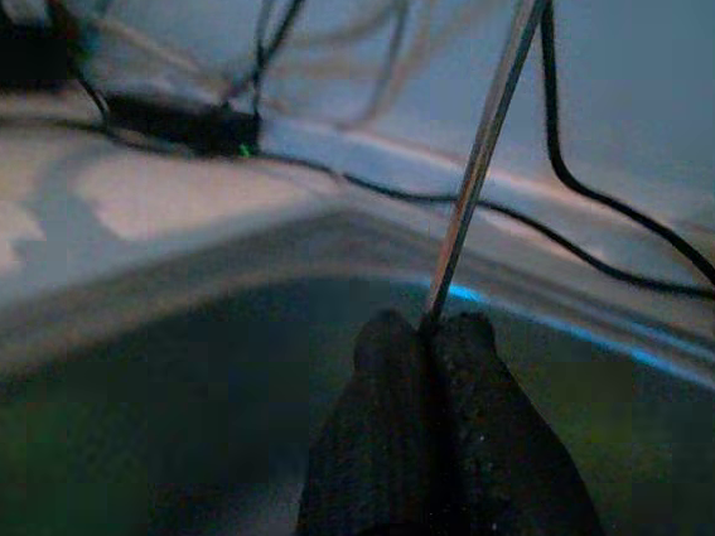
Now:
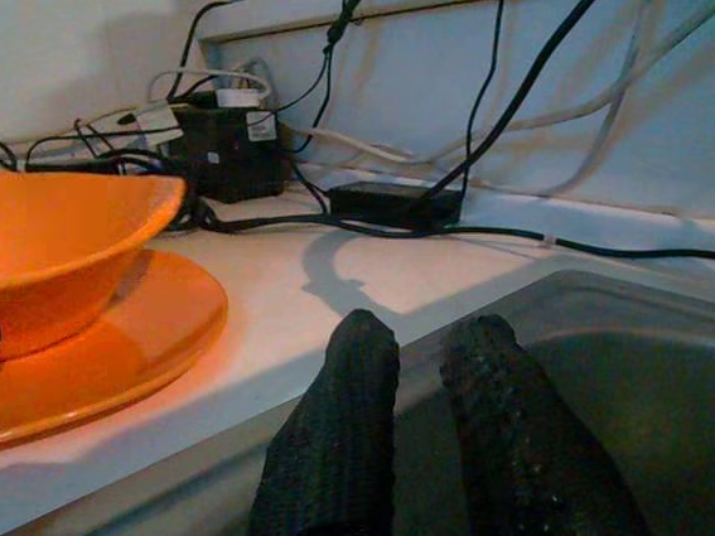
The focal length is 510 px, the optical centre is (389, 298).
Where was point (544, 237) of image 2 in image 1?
[333, 172]
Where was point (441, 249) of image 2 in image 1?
[222, 174]
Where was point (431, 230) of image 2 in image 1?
[218, 152]
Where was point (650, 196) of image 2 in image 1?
[438, 138]
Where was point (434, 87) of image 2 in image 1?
out of view
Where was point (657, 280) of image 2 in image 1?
[431, 225]
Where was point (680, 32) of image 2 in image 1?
out of view
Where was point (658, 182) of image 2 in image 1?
[446, 124]
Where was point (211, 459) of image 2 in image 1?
out of view
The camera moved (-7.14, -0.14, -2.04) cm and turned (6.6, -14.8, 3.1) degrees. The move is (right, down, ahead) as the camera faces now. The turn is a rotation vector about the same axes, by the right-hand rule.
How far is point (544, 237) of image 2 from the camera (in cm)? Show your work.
Match in image 1: (333, 172)
Lens distortion: small
With the camera's turn undone = (333, 172) rotated by (-6.6, 14.8, -3.1) degrees = (460, 232)
Parallax in x = 460 - 544 = -84 px
Pixels from centre = 460 - 389 = 71 px
Depth = (focal length · move right - pixels from centre · move ahead) / parallax = (510 · (-7.14) - 71 · (-2.04)) / (-84) = (-3641.4 - (-144.84)) / (-84) = -3496.56 / (-84) = 41.6 cm
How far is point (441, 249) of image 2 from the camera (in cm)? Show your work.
Match in image 1: (222, 174)
Lens distortion: small
With the camera's turn undone = (222, 174) rotated by (-6.6, 14.8, -3.1) degrees = (357, 245)
Parallax in x = 357 - 441 = -84 px
Pixels from centre = 357 - 389 = -32 px
Depth = (focal length · move right - pixels from centre · move ahead) / parallax = (510 · (-7.14) - (-32) · (-2.04)) / (-84) = (-3641.4 - 65.28) / (-84) = -3706.68 / (-84) = 44.1 cm
